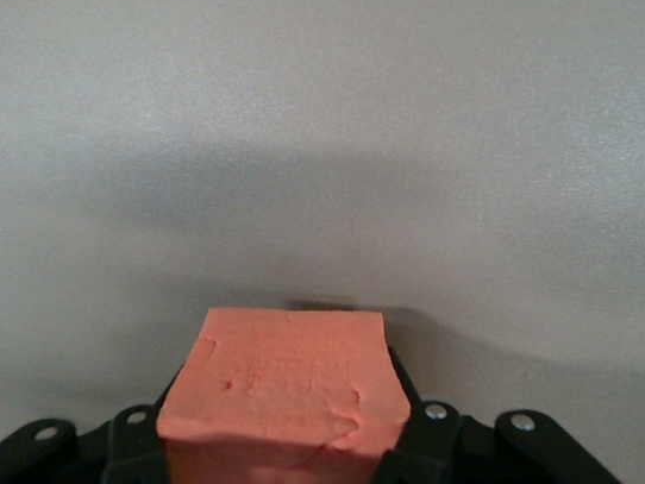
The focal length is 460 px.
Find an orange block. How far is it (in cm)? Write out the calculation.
Position in the image: (283, 397)
Edges: (168, 396), (405, 396)
Size in pixels = 405 − 168 = 237 px
True size ≈ 6.1 cm
Depth = focal length × true size / size in pixels = 460 × 6.1 / 237 = 11.8 cm
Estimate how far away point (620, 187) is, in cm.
15.7
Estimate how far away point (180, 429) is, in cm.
10.5
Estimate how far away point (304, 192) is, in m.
0.184
